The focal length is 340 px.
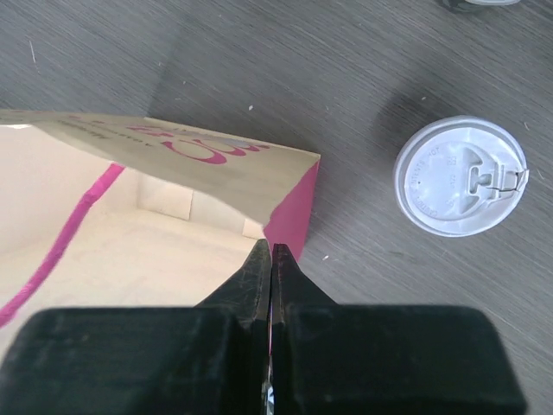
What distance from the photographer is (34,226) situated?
26.6cm

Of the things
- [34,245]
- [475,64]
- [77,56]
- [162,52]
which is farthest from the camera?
[77,56]

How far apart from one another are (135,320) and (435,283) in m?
0.39

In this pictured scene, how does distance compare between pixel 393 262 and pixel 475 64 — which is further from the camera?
pixel 393 262

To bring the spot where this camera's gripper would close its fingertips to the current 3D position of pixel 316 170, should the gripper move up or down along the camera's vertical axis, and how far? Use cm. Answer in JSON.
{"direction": "up", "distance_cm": 5.5}

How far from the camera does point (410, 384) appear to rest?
1.16 inches

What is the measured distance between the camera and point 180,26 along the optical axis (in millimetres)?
356

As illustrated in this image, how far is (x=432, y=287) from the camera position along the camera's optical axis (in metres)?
0.37

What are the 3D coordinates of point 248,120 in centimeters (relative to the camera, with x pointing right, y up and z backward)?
(-3.2, 9.4, -36.7)

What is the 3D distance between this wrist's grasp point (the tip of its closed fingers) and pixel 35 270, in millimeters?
214

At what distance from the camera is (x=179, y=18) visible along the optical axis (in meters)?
0.35

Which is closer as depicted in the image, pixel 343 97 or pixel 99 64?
pixel 343 97

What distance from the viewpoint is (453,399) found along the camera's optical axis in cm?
2.9

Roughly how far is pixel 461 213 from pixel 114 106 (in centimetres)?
38.2

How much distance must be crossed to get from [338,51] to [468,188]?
0.18 meters

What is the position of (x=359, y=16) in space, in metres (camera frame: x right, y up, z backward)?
(0.077, 0.179, -0.316)

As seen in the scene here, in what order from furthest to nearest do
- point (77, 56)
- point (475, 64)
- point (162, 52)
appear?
1. point (77, 56)
2. point (162, 52)
3. point (475, 64)

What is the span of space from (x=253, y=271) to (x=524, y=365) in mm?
418

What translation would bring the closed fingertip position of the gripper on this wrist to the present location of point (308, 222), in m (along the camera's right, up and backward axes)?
(0.037, 0.001, -0.224)

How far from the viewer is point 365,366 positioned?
3.1 centimetres

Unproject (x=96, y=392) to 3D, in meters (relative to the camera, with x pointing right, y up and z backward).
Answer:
(-0.016, -0.016, -0.029)

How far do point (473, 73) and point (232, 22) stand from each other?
238mm

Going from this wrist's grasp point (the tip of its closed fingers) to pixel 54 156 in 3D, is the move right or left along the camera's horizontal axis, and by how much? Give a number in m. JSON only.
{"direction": "left", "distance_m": 0.169}

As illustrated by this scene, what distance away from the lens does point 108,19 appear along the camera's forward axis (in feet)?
1.22

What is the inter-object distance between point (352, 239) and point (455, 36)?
0.22m

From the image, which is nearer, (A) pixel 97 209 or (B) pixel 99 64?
(A) pixel 97 209

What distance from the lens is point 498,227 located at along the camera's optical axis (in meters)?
0.34
